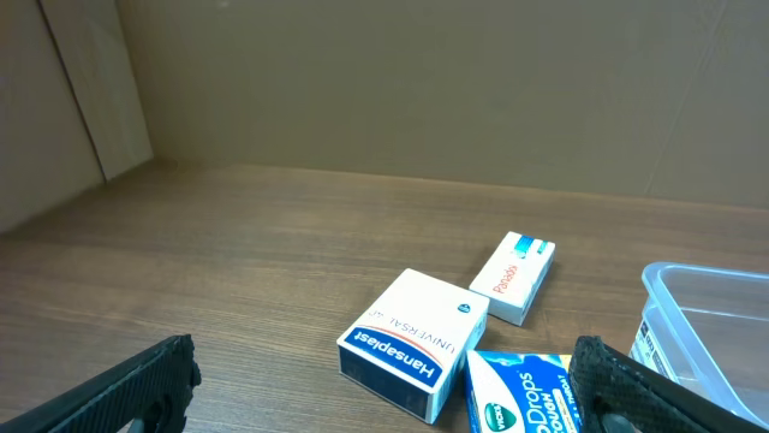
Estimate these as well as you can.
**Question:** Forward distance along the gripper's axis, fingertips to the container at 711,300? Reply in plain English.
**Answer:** Measured along the approach axis, the fingertips are short of the container at 711,300 by 14.2 centimeters.

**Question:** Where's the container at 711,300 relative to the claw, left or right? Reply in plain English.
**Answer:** In the photo, the container at 711,300 is found to the right of the gripper.

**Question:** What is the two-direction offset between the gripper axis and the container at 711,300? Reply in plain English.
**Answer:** To center the container at 711,300 on the tool axis, the gripper moves 22.3 centimeters right and 9.4 centimeters down.

